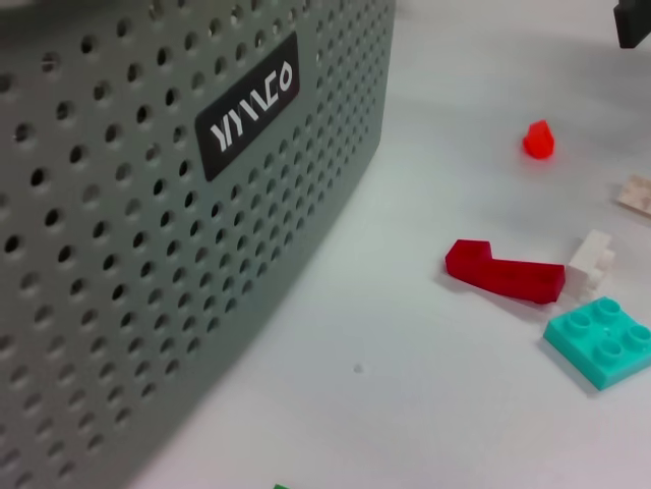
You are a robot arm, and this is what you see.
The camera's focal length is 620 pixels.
(1) which one is more distant point (x=507, y=159) or the studded teal plastic block at (x=600, y=340)
Solution: point (x=507, y=159)
(2) What is the distance between the camera and point (x=90, y=144)?
Solution: ~13.5 cm
(3) Where along the depth axis is point (x=268, y=414), counting from the camera?
Solution: ~22.9 cm
(4) How far off is point (x=560, y=205) from whoever took this picture?
Solution: ~32.6 cm
